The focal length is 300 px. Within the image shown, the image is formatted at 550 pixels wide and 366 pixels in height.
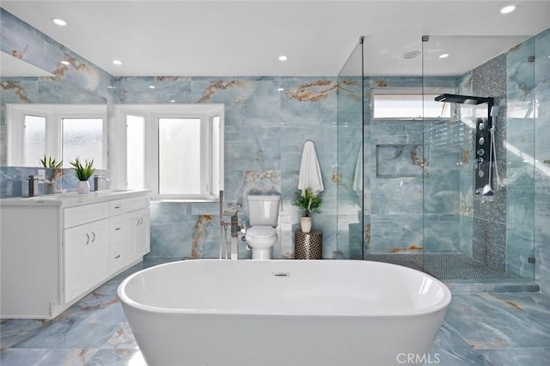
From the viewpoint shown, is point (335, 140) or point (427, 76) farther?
point (335, 140)

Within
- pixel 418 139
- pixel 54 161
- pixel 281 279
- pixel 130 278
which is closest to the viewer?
pixel 130 278

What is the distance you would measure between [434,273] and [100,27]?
3.57m

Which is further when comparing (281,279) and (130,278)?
(281,279)

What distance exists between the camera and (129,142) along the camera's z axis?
376cm

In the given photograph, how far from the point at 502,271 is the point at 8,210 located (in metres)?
4.12

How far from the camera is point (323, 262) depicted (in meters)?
2.01

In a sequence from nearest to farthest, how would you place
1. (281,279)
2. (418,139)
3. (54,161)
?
(281,279), (54,161), (418,139)

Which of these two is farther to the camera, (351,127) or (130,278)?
(351,127)

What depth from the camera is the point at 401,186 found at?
335 cm

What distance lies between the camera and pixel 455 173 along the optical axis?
3.08m

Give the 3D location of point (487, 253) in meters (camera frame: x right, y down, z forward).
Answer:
(2.08, 0.69, 2.98)

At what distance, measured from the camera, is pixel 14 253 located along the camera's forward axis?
2.17m

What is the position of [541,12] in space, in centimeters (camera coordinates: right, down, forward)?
(203, -129, 231)

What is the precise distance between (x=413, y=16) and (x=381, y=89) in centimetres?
74

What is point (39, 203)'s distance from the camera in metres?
2.14

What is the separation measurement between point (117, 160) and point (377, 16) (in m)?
3.15

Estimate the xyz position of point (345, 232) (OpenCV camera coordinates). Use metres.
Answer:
(0.76, 0.54, 3.33)

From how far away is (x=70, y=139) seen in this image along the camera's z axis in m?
2.82

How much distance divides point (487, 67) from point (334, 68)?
146 cm

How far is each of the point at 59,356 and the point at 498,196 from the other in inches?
145

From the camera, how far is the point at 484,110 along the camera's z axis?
296 cm

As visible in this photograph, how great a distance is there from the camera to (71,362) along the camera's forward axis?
5.64ft
